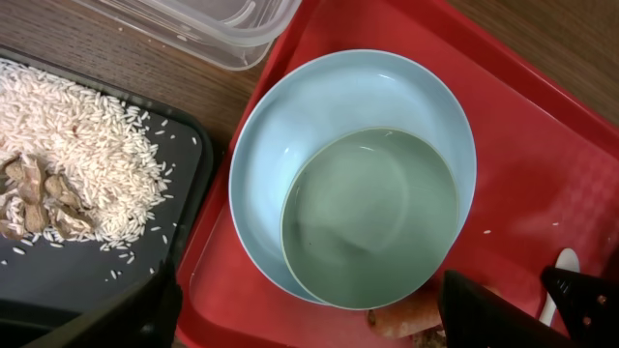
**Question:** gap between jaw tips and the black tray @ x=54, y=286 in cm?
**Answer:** 20.9

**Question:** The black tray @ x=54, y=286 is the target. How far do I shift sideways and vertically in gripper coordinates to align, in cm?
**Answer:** left by 17.1 / down by 8.7

